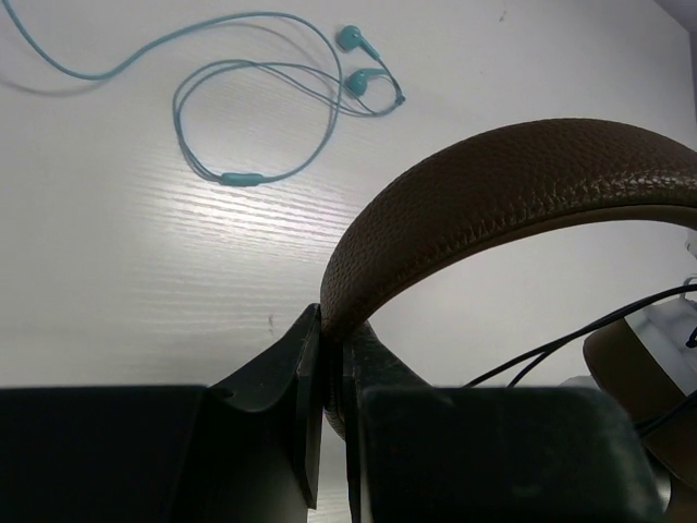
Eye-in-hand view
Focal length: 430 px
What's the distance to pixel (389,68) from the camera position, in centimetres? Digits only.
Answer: 33.7
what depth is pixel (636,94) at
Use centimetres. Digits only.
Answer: 56.1
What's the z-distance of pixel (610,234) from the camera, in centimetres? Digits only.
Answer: 48.3
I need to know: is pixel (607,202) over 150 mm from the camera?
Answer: no
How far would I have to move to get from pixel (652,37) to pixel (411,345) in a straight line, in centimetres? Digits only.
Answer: 62.3
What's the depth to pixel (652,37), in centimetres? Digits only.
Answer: 60.8
